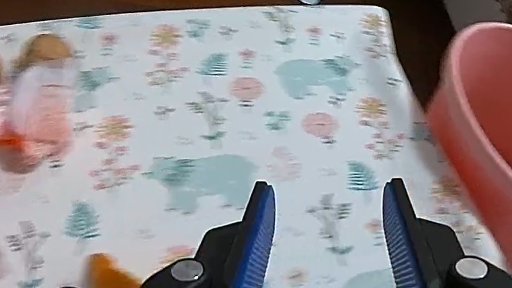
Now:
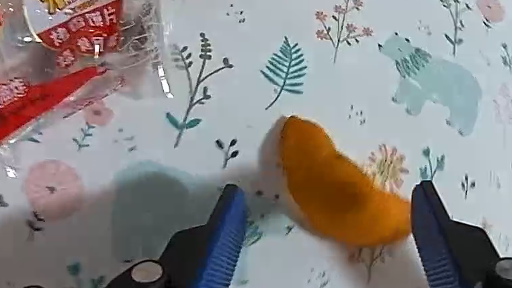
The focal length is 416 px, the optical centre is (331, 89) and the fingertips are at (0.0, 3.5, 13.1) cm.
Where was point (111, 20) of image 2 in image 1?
out of view
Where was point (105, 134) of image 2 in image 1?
out of view
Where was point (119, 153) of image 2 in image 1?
out of view
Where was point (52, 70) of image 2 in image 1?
out of view
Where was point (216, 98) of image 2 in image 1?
[46, 260]
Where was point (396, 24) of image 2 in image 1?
[156, 150]
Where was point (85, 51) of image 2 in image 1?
out of view
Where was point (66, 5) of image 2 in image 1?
out of view
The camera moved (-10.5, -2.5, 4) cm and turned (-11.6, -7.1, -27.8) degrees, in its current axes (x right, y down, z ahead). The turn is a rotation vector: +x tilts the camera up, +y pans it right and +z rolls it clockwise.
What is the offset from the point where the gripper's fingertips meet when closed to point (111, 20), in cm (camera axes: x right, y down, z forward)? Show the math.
In image 1: out of view, so can't triangulate
Estimated depth ≈ 12.9 cm
Right of the camera ≈ -7.7 cm
Down from the camera ≈ -2.4 cm
Offset = (right, down, depth) - fingertips = (-7.7, -2.4, 12.9) - (0.0, 3.5, 13.1) = (-7.7, -5.9, -0.2) cm
Would closing now pinch that exact spot? no
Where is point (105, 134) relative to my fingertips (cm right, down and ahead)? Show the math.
In image 1: out of view, so can't triangulate
Estimated depth ≈ 13.3 cm
Right of the camera ≈ -8.1 cm
Down from the camera ≈ 1.6 cm
Offset = (right, down, depth) - fingertips = (-8.1, 1.6, 13.3) - (0.0, 3.5, 13.1) = (-8.1, -1.9, 0.2) cm
Would closing now pinch that exact spot? no
